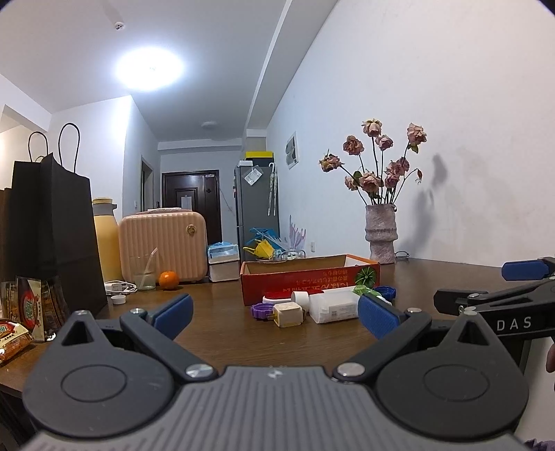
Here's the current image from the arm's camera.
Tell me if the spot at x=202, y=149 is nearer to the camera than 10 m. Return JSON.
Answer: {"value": true}
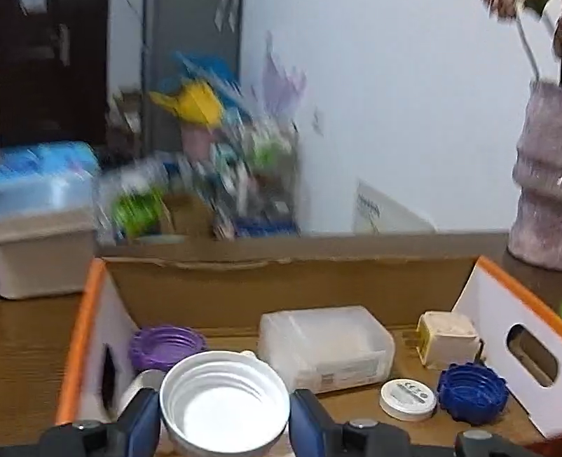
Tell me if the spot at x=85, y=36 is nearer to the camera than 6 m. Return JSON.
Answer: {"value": true}
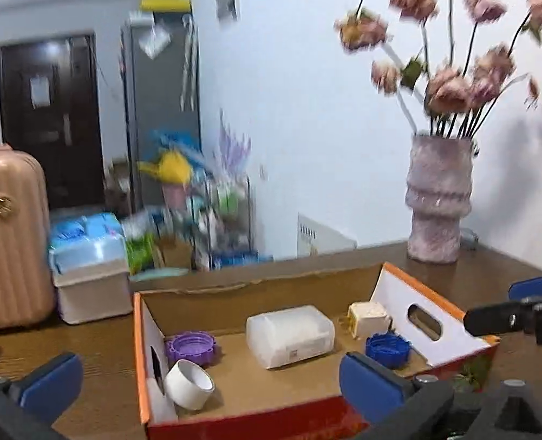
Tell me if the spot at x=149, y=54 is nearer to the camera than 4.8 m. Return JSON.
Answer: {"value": true}
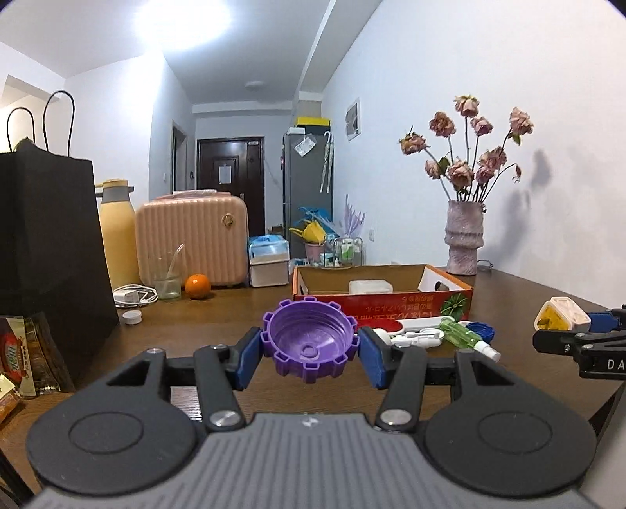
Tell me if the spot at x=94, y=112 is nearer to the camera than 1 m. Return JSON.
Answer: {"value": false}
